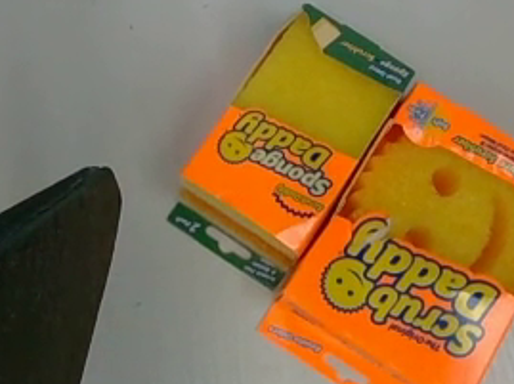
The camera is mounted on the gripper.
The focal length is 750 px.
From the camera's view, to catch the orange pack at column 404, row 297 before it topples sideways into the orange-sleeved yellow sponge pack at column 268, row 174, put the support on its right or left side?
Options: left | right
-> left
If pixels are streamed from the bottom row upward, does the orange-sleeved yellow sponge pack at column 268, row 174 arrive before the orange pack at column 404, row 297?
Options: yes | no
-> no
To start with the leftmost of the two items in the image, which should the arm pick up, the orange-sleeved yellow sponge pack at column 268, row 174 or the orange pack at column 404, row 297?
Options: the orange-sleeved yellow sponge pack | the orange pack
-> the orange-sleeved yellow sponge pack
